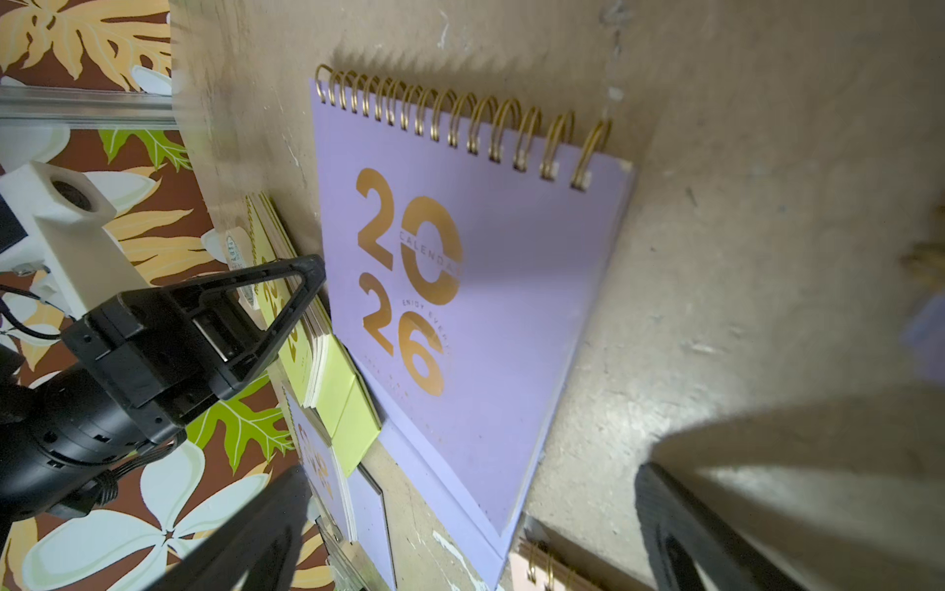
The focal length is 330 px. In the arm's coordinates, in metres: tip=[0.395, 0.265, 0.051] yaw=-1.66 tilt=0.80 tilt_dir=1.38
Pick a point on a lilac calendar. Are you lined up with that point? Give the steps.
Lilac calendar: pixel (467, 249)
Spot straight below the gripper: (540, 421)
Offset right in the picture ≈ -0.032 m
Offset up in the picture ≈ 0.052 m
Picture right, in the arm's axes = (cos(yaw), sin(yaw)) = (cos(-1.66), sin(-1.66)) = (-0.089, -0.996)
Picture up, in the arm's axes = (-sin(yaw), cos(yaw)) = (0.996, -0.089)
Move = offset right × picture right + offset up × picture up = -0.032 × (-0.089, -0.996) + 0.052 × (0.996, -0.089) = (0.055, 0.027) m
Goal = tip + move = (0.395, 0.265) + (0.055, 0.027) = (0.450, 0.292) m
Length of the move = √(0.055² + 0.027²) = 0.061 m
Lined up (within 0.02 m)? 0.061 ≥ 0.02, so no
